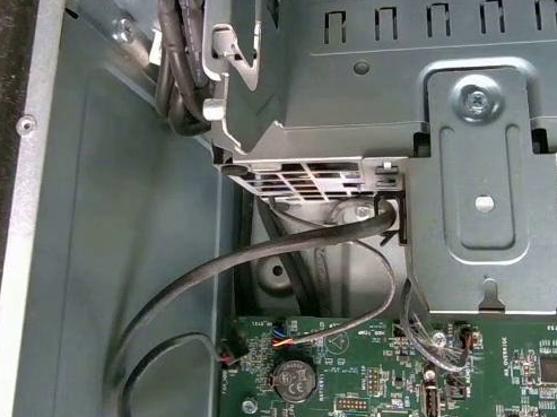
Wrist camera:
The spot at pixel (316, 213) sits 9.8in from the camera.
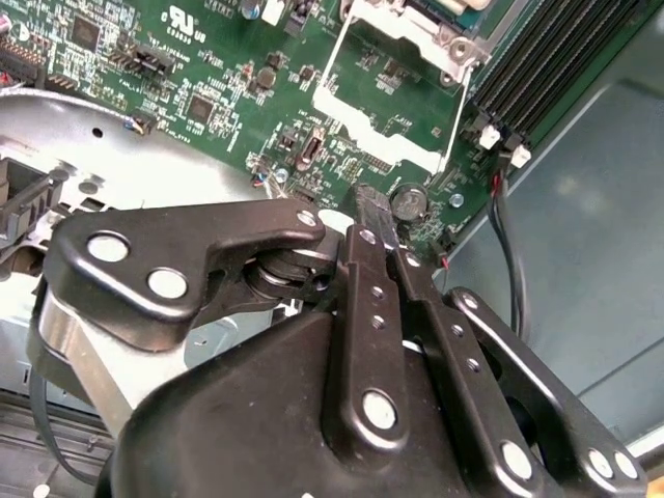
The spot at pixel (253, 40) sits 7.4in from the camera.
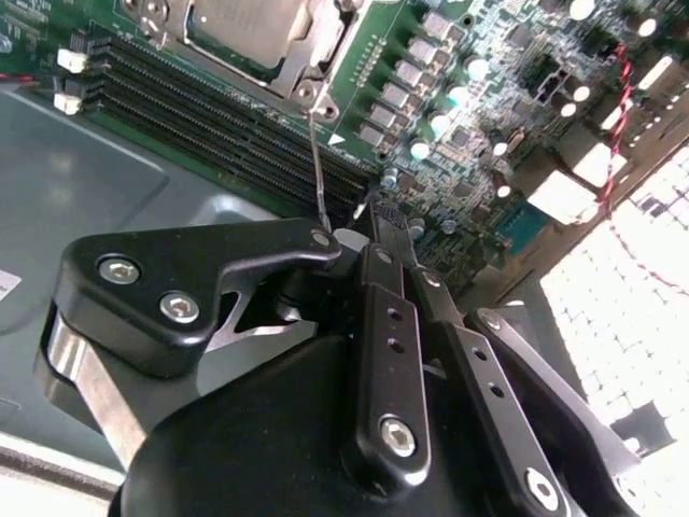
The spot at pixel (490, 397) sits 3.1in from the camera.
